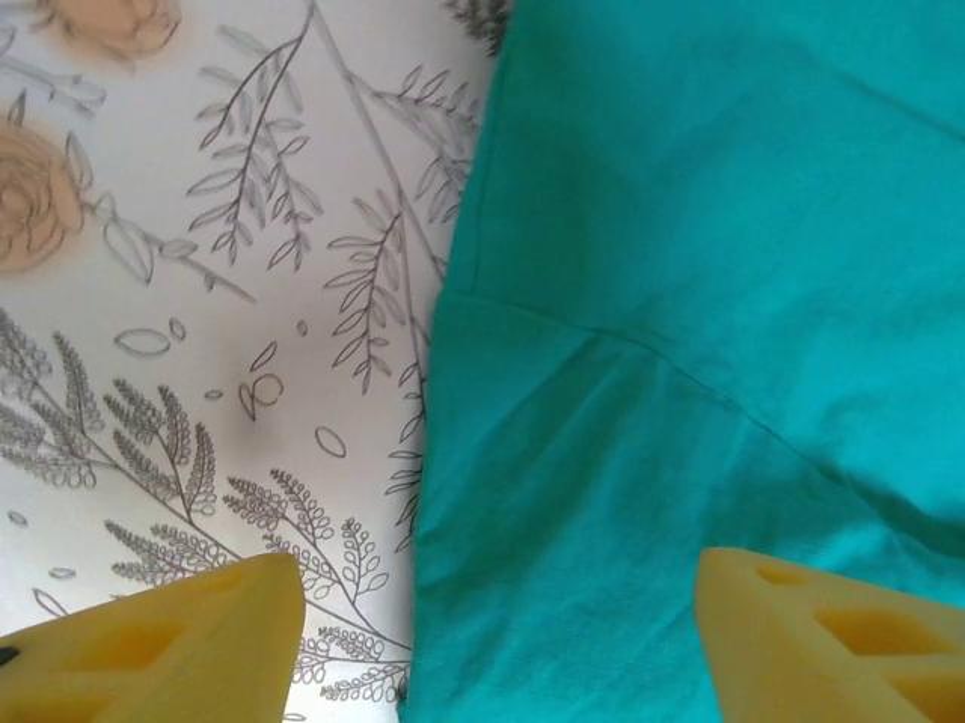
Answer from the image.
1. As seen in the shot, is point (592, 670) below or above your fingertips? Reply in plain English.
Point (592, 670) appears below the fingertips in the shot.
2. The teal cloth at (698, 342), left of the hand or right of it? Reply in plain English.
The teal cloth lies to the gripper's right.
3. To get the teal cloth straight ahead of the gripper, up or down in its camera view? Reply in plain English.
To be aimed dead at the teal cloth, I should move in my camera view up.
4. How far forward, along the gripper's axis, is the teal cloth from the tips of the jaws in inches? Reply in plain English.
Looking down the gripper's axis, the fingertips are behind the teal cloth by 2.5in.
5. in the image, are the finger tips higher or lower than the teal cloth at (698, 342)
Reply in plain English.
The finger tips are lower in the image.
